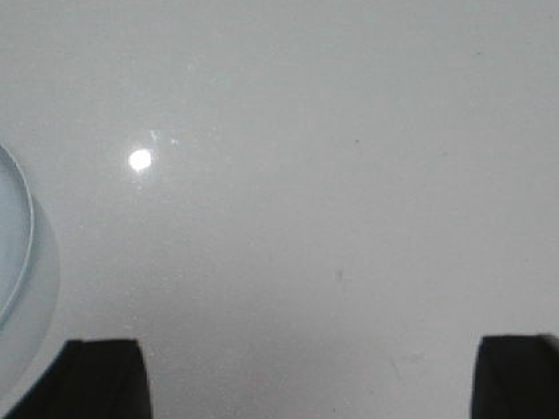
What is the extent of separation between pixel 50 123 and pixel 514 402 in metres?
0.385

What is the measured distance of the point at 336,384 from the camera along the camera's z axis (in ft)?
1.144

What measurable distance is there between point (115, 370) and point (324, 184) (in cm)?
30.6

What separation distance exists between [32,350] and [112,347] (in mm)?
279

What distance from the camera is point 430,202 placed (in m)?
0.394

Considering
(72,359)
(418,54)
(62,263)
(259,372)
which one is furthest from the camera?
(418,54)

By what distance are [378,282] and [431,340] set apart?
1.70 inches

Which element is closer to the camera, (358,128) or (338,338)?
(338,338)

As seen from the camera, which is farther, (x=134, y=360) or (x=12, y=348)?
(x=12, y=348)

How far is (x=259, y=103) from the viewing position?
42.7 centimetres

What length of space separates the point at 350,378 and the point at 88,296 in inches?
5.99

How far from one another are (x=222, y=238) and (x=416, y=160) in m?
0.130

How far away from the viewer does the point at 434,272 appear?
374mm

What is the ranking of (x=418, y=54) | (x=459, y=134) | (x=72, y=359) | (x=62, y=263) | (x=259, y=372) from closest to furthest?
(x=72, y=359)
(x=259, y=372)
(x=62, y=263)
(x=459, y=134)
(x=418, y=54)

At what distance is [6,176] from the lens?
0.406 meters

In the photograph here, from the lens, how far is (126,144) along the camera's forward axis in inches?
16.34

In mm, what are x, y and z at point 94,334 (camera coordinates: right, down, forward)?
(-101, 68, 363)

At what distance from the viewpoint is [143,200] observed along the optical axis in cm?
39.8

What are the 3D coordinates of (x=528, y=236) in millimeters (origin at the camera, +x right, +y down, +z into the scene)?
(146, 16, 383)

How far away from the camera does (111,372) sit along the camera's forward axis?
100 millimetres

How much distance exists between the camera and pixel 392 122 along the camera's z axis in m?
0.419

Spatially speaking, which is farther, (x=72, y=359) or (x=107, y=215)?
(x=107, y=215)

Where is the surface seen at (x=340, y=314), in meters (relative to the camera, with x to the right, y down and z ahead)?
(0.034, 0.058, 0.365)
